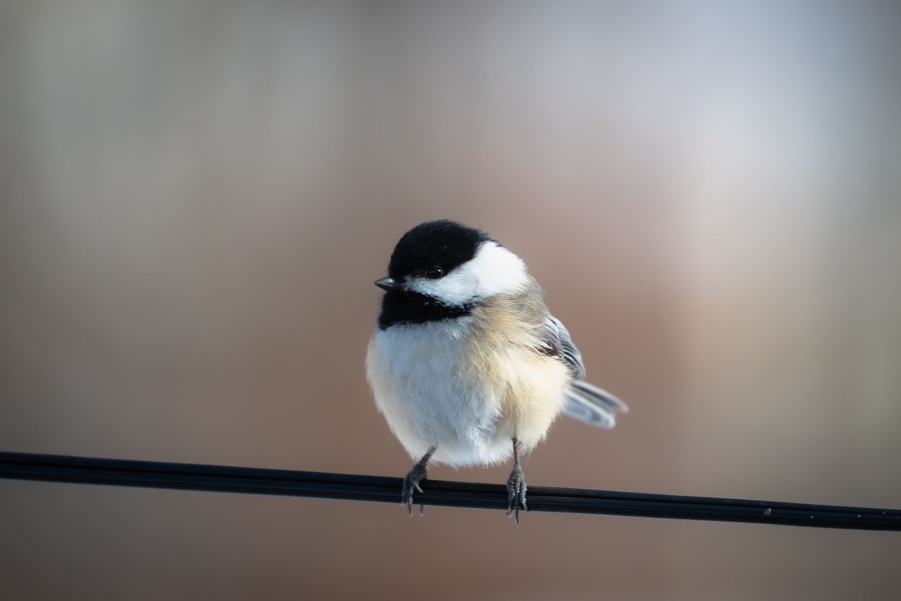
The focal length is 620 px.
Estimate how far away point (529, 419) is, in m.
0.156
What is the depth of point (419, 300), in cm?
15.4
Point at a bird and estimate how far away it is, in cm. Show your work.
Pixel: (471, 357)
Edges: (417, 227), (528, 508)
Size in pixels = √((528 - 417)² + (508 - 227)²) = 302 px
True size ≈ 7.6 cm
Depth = focal length · true size / size in pixels = 620 · 7.6 / 302 = 15.6 cm
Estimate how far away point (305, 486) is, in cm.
11.7
